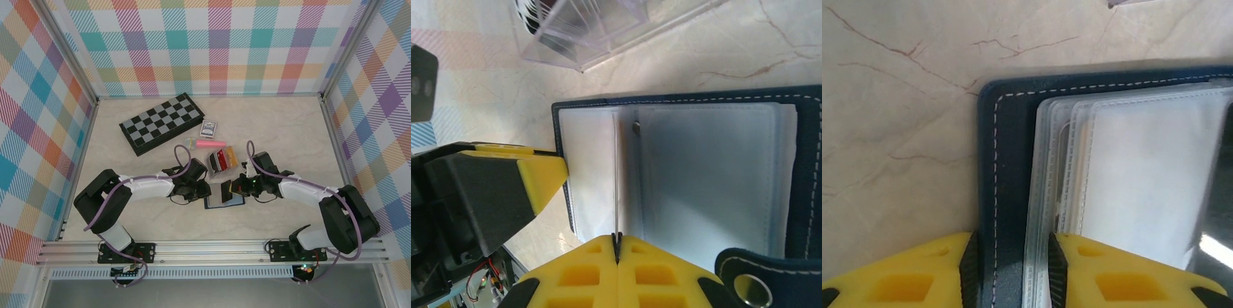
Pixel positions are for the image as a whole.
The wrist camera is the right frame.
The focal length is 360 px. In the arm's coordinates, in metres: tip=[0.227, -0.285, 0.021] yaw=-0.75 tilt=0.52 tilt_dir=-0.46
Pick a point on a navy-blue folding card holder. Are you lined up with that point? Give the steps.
Navy-blue folding card holder: at (998, 170)
Spot straight below the gripper: (1013, 251)
Error right in the picture: about -0.004 m
Error up in the picture: about 0.023 m
Picture right, in the arm's axes = (cos(yaw), sin(yaw)) = (cos(-0.75), sin(-0.75)) = (0.732, -0.682)
Picture up, in the arm's axes = (-sin(yaw), cos(yaw)) = (0.682, 0.732)
Move = error right * picture right + error up * picture up = -0.004 * (0.732, -0.682) + 0.023 * (0.682, 0.732) = (0.013, 0.020) m
New position = tip + move = (0.227, -0.285) + (0.013, 0.020) = (0.240, -0.265) m
Length of the move = sqrt(0.013^2 + 0.020^2) = 0.024 m
Lined up (within 0.02 m)? 0.024 >= 0.02, so no
